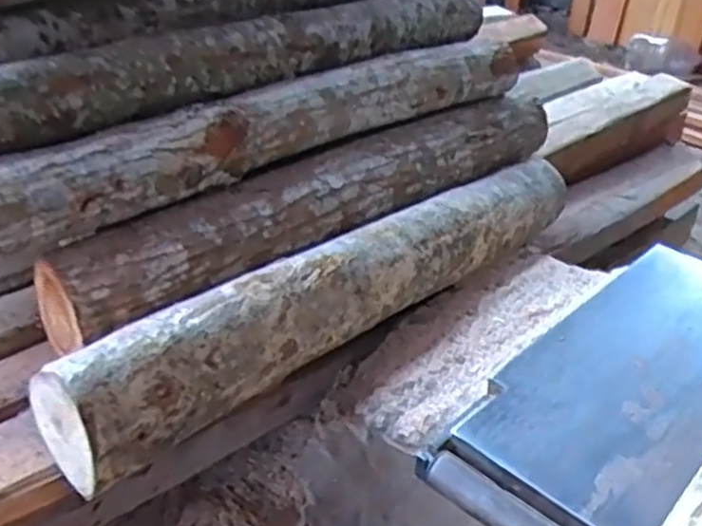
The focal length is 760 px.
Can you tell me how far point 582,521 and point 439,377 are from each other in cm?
38.5

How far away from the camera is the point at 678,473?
0.91 meters

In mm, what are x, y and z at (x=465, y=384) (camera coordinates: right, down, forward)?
(179, 187, 1173)

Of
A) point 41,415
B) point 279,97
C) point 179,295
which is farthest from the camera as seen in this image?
point 279,97

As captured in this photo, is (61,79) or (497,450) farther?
(61,79)

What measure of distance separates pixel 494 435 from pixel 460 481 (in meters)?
0.08

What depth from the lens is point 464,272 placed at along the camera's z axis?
140.6 centimetres

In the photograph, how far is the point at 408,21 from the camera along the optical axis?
1.51 metres

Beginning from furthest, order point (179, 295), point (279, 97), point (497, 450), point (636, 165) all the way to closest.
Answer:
point (636, 165) → point (279, 97) → point (179, 295) → point (497, 450)

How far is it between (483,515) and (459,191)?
2.396 ft

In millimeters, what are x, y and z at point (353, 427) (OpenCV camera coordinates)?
(7, 253, 1183)

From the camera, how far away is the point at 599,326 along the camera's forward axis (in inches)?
45.01

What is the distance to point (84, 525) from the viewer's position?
1079 millimetres

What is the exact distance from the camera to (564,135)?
1.98 m

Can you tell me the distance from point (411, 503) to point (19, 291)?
72.4cm

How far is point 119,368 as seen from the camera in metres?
0.97

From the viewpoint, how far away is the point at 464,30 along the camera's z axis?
1.62 meters

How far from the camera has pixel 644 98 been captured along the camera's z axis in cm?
224.1

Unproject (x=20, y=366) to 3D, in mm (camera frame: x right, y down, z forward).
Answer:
(-484, 153, 1172)

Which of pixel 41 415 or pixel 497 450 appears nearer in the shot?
pixel 497 450

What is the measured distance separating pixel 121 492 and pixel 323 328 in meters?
0.36

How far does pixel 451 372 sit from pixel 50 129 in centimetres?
69.0

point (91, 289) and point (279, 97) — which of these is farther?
point (279, 97)
